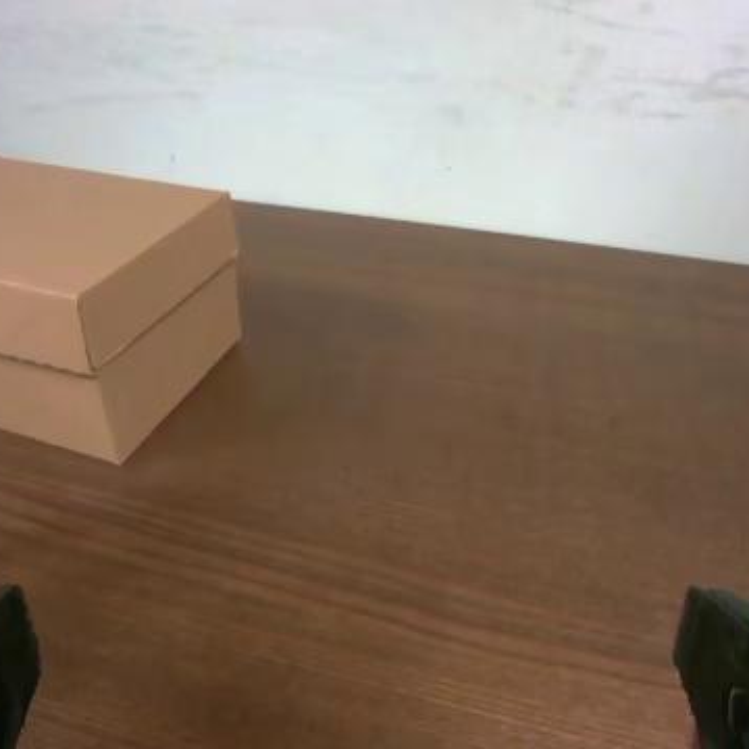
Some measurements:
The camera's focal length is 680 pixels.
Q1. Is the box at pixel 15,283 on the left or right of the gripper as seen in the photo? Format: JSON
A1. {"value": "left"}

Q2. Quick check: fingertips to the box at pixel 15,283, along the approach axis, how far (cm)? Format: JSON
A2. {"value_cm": 21.2}

